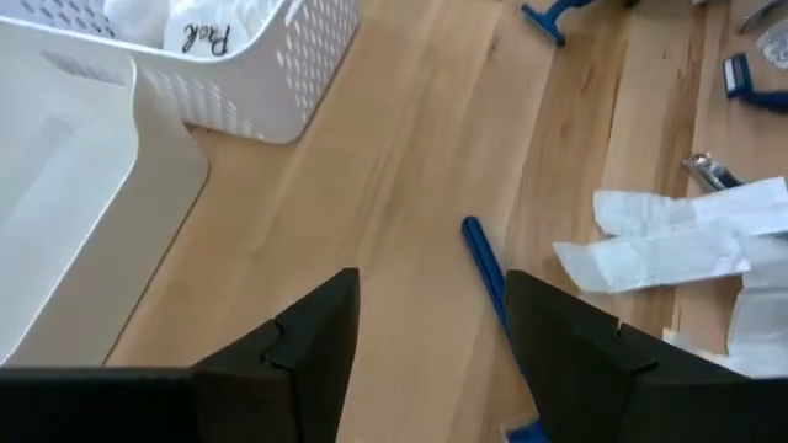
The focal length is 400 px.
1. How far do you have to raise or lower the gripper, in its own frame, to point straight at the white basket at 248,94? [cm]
4.9 cm up.
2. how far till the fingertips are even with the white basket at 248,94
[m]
Roughly 0.124 m.
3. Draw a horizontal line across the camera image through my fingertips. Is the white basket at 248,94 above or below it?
Above.
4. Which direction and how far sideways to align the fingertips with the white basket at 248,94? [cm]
8.9 cm to the left.
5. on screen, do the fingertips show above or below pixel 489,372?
Above.
